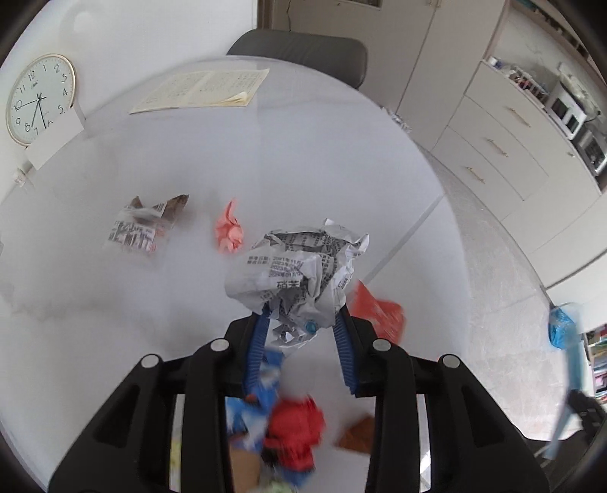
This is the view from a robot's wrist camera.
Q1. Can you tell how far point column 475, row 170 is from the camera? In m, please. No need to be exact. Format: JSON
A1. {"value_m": 1.28}

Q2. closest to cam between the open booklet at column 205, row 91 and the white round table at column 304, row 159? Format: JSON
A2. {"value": "white round table"}

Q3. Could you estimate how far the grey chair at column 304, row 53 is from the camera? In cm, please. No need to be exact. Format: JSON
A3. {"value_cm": 54}

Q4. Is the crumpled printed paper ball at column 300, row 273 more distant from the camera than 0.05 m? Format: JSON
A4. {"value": true}

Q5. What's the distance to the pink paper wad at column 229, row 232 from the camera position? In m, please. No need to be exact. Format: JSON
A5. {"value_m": 0.23}

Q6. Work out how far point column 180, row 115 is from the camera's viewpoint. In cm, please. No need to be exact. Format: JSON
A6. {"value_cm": 36}

